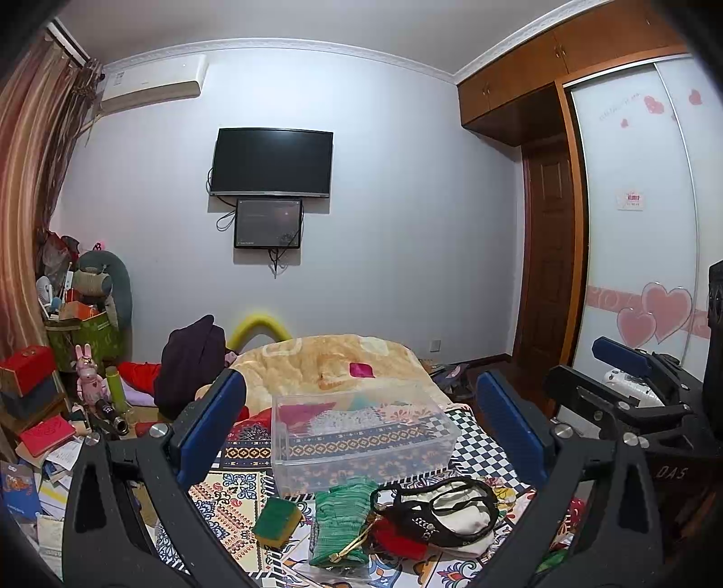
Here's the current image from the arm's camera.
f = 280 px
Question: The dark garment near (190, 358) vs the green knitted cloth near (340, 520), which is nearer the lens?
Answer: the green knitted cloth

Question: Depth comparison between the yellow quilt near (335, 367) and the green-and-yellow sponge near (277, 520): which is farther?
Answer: the yellow quilt

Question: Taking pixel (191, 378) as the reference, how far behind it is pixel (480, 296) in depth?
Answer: 139.2 centimeters

